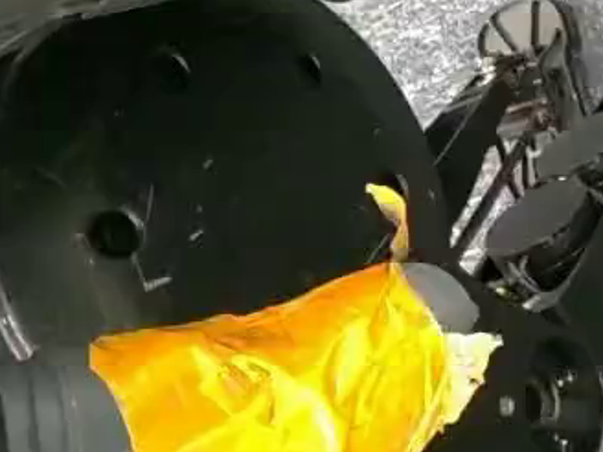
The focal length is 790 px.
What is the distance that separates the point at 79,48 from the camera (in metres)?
0.139

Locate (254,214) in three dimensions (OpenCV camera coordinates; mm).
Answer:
(-8, -2, 150)

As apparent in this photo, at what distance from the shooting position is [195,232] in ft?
0.470

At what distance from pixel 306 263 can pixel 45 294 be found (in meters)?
0.047

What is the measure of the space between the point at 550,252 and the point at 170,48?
221 mm

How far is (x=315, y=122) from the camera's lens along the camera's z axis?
162 millimetres

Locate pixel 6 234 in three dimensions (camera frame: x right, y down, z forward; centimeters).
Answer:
(-4.4, 0.1, 13.1)

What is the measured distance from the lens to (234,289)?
146 millimetres

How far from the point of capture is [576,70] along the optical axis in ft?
2.078

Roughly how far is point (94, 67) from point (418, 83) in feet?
2.143

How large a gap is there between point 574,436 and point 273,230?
0.182 metres

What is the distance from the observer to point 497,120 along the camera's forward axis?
587 mm

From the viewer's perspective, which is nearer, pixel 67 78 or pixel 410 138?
pixel 67 78

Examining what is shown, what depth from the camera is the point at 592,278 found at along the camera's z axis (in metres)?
0.310

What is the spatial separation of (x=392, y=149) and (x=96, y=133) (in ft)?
0.212

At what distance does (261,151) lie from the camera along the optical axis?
153 millimetres

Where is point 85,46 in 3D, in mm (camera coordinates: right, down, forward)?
(-35, -30, 139)

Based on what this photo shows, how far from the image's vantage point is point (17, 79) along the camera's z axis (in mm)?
134

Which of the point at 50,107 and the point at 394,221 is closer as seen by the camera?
the point at 50,107
